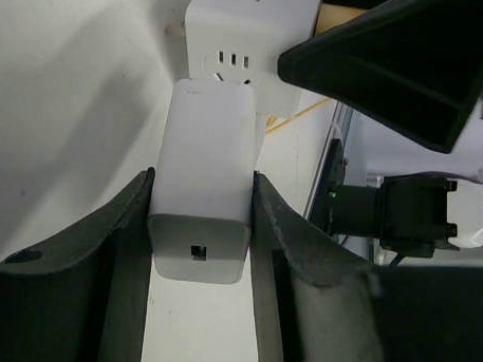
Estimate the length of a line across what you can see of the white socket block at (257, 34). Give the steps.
Real size ~ 5.4 cm
Edge pixels: (185, 18), (297, 44)
Size in pixels = sqrt((297 - 185)**2 + (44 - 18)**2) = 115 px
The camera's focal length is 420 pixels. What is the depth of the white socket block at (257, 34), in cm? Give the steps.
Distance from the camera = focal length * real size / size in pixels = 420 * 5.4 / 115 = 19.7 cm
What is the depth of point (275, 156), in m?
0.380
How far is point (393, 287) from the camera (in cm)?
3.3
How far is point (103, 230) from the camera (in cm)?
8.9
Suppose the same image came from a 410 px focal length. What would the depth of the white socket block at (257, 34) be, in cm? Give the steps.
Distance from the camera = focal length * real size / size in pixels = 410 * 5.4 / 115 = 19.3 cm
